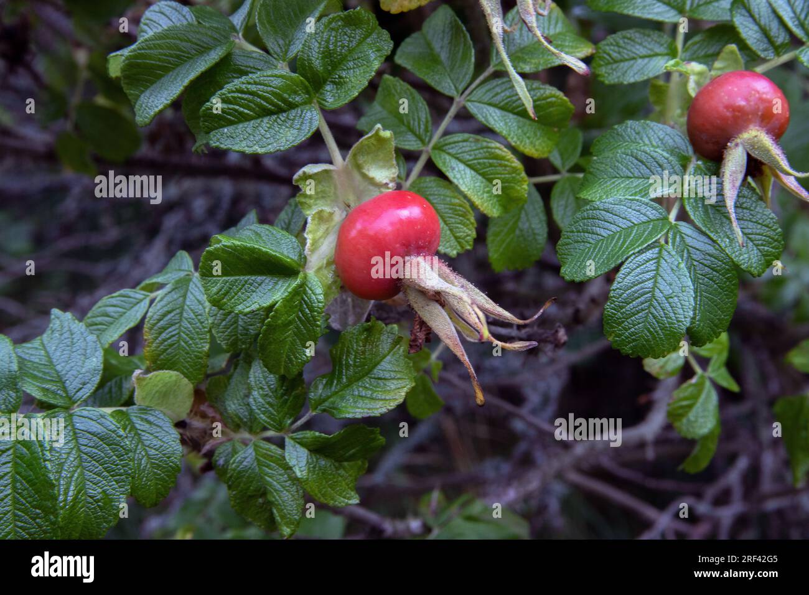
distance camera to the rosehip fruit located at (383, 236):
19.0 cm.
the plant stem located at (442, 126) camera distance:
22.8 cm.
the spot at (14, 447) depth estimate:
19.3 cm.
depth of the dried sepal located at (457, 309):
19.0 cm.
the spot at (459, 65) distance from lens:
23.1 cm.
